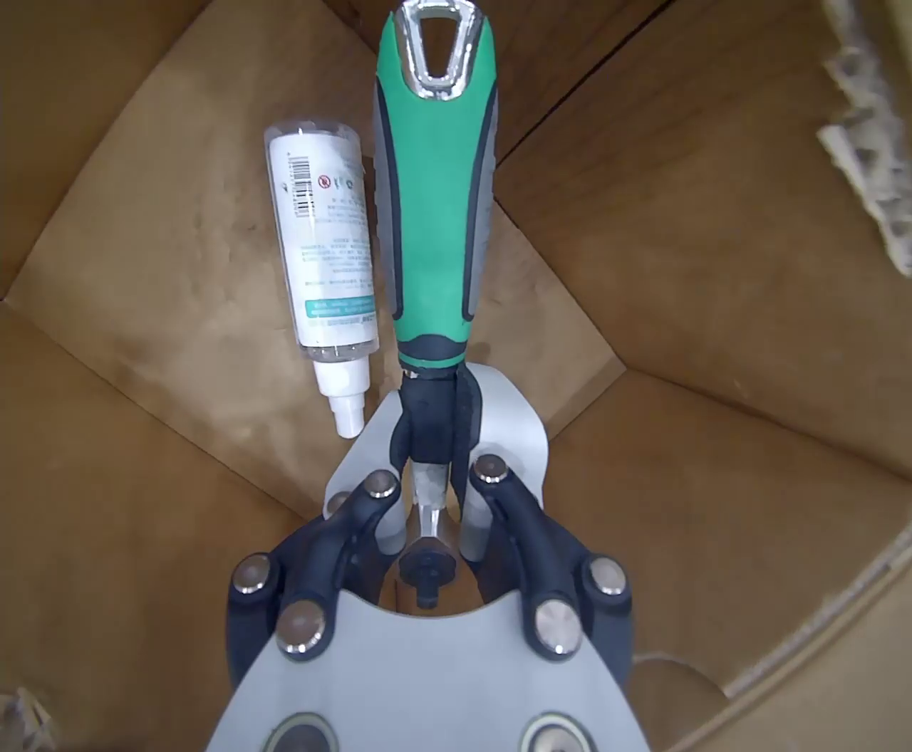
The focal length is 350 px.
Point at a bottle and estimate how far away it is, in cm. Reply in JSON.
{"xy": [325, 235], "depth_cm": 14.8}
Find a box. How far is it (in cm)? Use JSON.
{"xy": [714, 235], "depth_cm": 10.4}
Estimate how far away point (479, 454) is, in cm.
9.6
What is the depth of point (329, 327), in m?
0.159
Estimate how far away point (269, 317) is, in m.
0.189
